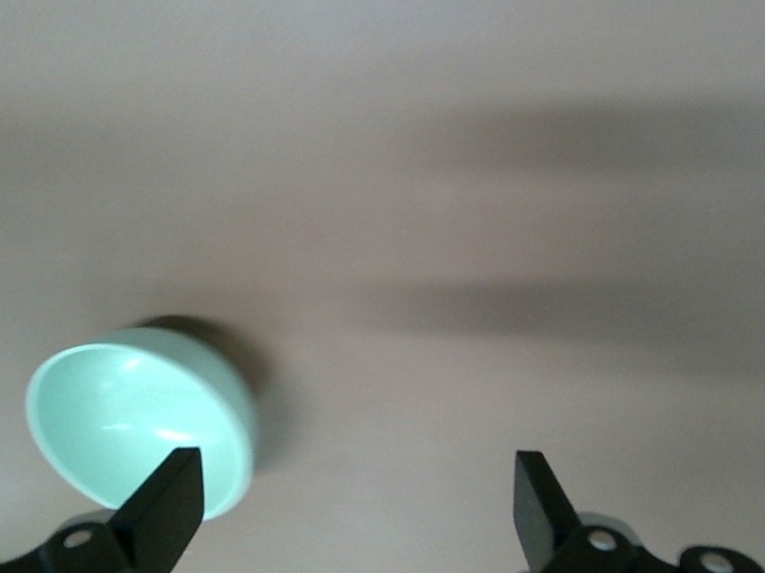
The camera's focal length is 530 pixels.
From the wrist camera, does the pale green bowl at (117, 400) show up left or right of the gripper? -> Left
Project the fingertip-to-pale green bowl vector onto the approach axis: how long is it in inches? -> 7.5 inches
